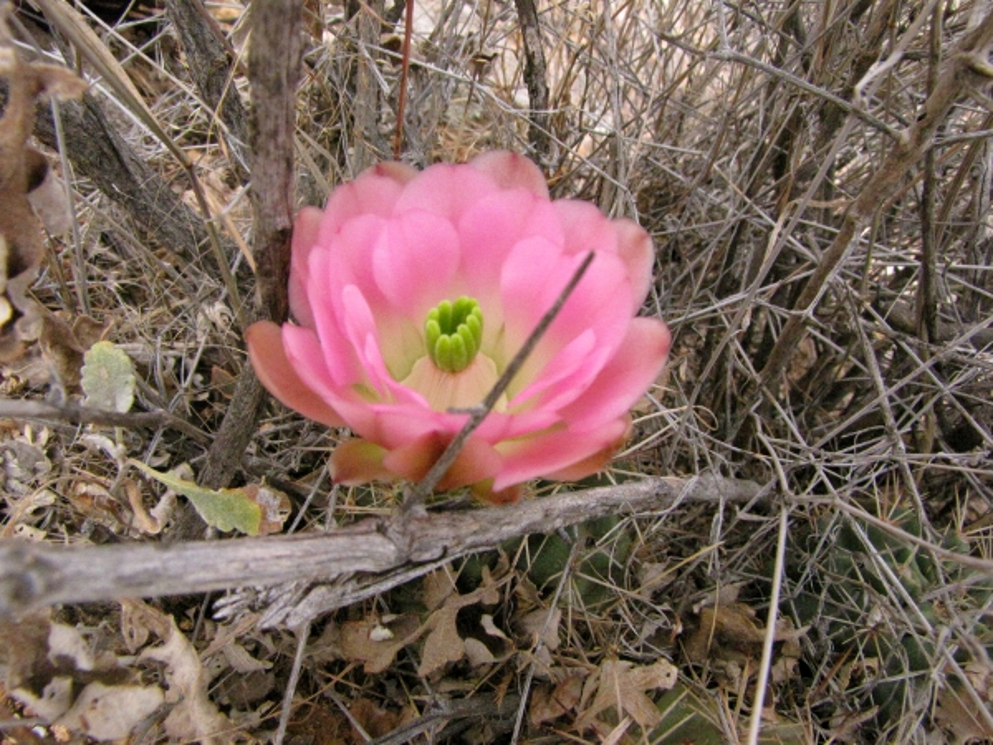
> Of the dead leaf near x=447, y=626 and the pink petal near x=551, y=452, which has the smaller depth?
pink petal
> Can you tell how far the green leaf near x=230, y=504 is from the camera in meters? Leave out the unit.
0.22
> Please tell me the depth of the pink flower near x=462, y=322 as seen from the camera. Answer in meters. Leave out the unit.
0.22
> Guess how far the point at x=861, y=588 is from the lens. Answer in meters. Leave out the unit.
0.28
> Give me the difference in range between the point at x=4, y=451 and the point at x=313, y=557, the first being farther. Answer in meters. Leave out the unit.
0.09
> Tell me the distance from the viewpoint to the curled dry leaf near x=626, y=691. Answer in meters. Leave out the unit.
0.26
> what depth is the point at x=161, y=558 at
Answer in meters. Leave out the unit.
0.17
> The bare stick near x=490, y=398 — depth in meters? Leave out the unit.
0.18
